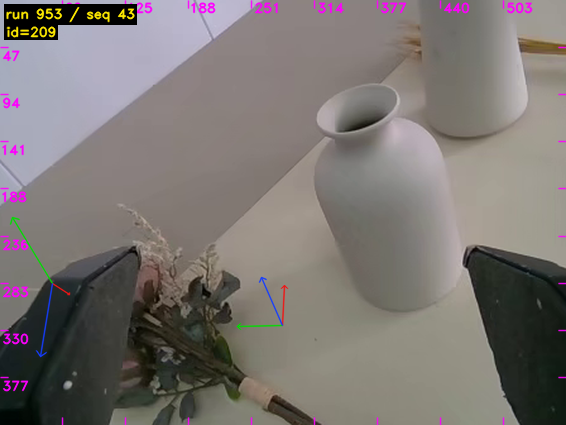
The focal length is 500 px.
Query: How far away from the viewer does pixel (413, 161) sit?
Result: around 27.5 centimeters
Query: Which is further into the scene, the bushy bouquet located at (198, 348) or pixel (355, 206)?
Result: the bushy bouquet located at (198, 348)
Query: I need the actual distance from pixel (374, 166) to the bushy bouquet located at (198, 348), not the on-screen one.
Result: around 17.6 centimeters
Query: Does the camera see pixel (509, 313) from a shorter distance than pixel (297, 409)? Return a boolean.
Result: true
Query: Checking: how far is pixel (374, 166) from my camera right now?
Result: around 26.9 centimeters
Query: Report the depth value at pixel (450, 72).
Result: around 39.9 centimeters
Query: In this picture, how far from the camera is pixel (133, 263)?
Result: around 9.6 centimeters
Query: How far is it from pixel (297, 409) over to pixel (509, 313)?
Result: around 24.1 centimeters
